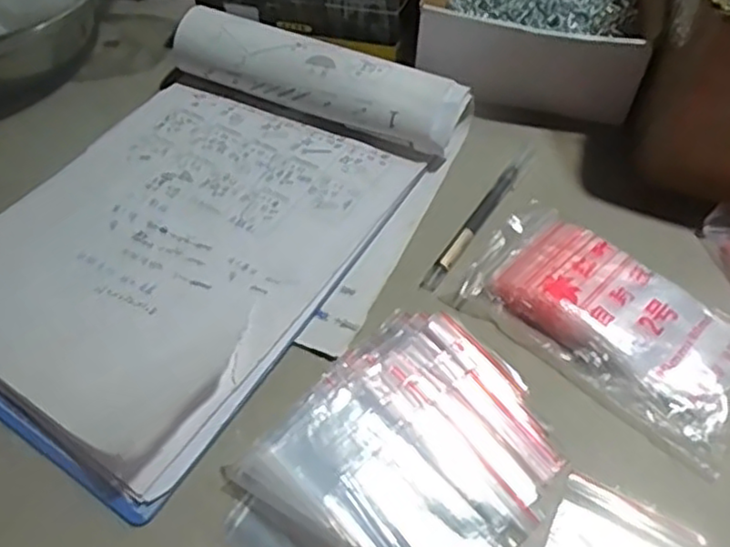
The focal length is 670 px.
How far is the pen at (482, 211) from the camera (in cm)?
42.2
